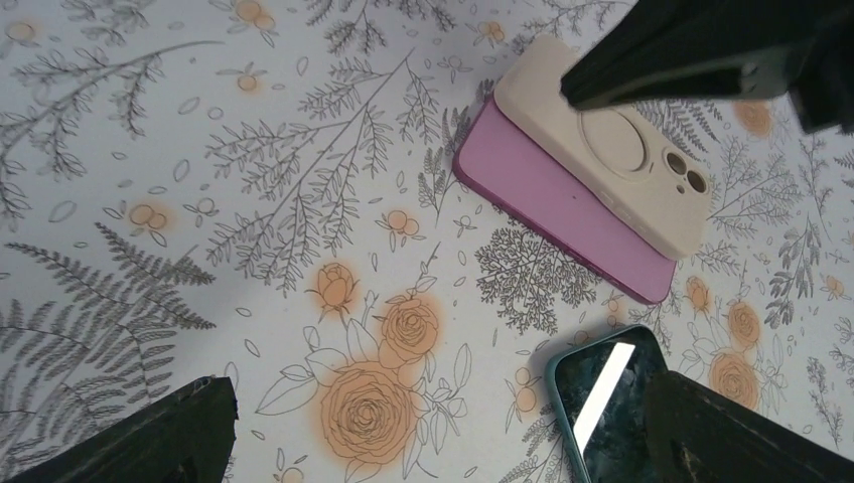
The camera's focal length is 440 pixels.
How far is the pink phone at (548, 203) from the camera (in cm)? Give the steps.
Actual size ≈ 14.5 cm
Endpoints: (469, 132), (659, 302)
Apparent size = √((659 - 469)² + (302 - 132)²) = 255 px
Distance = focal length · actual size / apparent size = 440 · 14.5 / 255 = 25.0 cm
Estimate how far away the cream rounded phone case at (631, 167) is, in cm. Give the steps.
Actual size ≈ 15.1 cm
Endpoints: (516, 62), (702, 231)
Apparent size = √((702 - 516)² + (231 - 62)²) = 251 px
Distance = focal length · actual size / apparent size = 440 · 15.1 / 251 = 26.5 cm
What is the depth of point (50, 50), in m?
0.184
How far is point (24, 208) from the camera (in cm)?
16.5
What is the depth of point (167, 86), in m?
0.196
